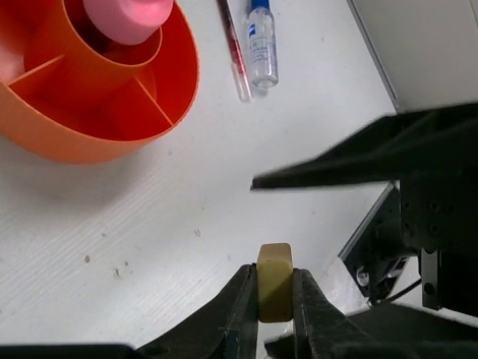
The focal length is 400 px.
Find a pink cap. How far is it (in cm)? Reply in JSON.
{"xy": [128, 11], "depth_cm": 21.6}
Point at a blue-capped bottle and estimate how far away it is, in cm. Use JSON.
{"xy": [263, 63], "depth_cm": 46.4}
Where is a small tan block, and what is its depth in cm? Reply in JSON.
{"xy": [275, 268], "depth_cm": 13.9}
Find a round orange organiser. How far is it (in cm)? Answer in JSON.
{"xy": [73, 103], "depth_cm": 28.7}
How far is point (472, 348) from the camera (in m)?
0.034
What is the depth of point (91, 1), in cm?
21.4
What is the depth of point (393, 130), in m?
0.168
